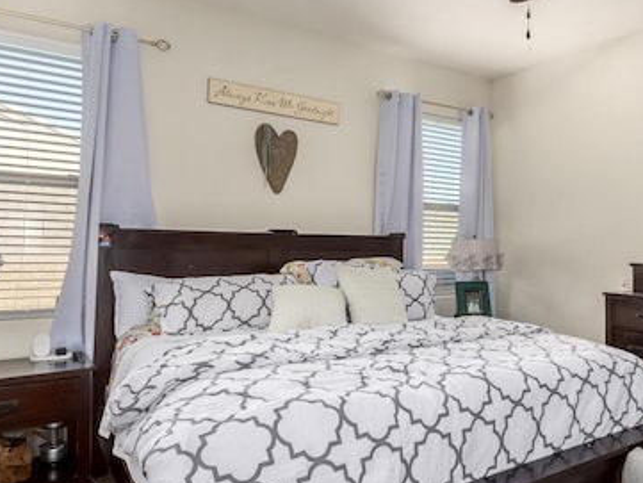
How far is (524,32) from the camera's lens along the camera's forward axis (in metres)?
3.48

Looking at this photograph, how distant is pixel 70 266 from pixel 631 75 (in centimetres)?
347

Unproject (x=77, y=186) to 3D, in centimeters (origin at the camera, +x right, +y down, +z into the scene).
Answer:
(-122, -29, 310)

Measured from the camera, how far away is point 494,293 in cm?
435

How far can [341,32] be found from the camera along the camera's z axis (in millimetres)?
3689

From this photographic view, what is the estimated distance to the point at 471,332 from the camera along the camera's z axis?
98.8 inches

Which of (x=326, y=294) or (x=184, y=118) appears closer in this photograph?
(x=326, y=294)

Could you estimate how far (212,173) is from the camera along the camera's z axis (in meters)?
3.45

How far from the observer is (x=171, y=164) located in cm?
333

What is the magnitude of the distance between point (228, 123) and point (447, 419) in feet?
7.86

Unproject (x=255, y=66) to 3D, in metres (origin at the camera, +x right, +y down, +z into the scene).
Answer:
(-0.39, -1.09, 3.57)

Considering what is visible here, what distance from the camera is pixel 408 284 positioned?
10.6 ft

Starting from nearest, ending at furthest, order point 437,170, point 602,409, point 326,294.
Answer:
point 602,409 < point 326,294 < point 437,170

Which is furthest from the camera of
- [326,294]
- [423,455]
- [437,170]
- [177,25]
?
[437,170]

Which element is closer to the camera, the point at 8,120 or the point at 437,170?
the point at 8,120

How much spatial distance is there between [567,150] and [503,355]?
7.66ft

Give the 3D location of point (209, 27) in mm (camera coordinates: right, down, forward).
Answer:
(-642, -1267, 3430)

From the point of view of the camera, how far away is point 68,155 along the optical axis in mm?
3095

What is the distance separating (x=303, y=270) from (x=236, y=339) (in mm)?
1087

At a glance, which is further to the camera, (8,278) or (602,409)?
(8,278)

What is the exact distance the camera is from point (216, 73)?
11.3 ft

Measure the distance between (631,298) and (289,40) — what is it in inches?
103

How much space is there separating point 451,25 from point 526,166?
1.30m
